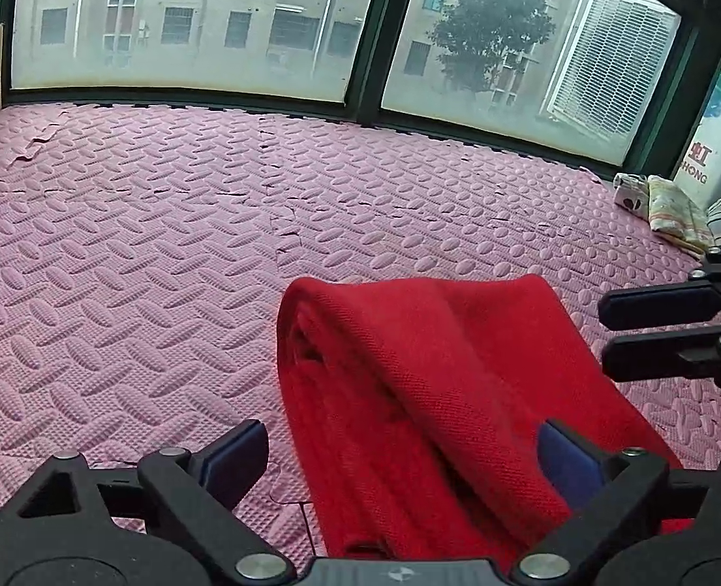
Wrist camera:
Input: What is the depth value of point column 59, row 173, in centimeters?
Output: 40.6cm
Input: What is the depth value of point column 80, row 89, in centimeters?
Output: 60.5cm
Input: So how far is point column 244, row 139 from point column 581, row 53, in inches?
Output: 24.6in
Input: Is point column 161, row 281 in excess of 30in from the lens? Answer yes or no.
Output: No
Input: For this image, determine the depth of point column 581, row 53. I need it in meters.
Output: 0.743m
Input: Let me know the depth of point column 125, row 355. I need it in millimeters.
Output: 249mm
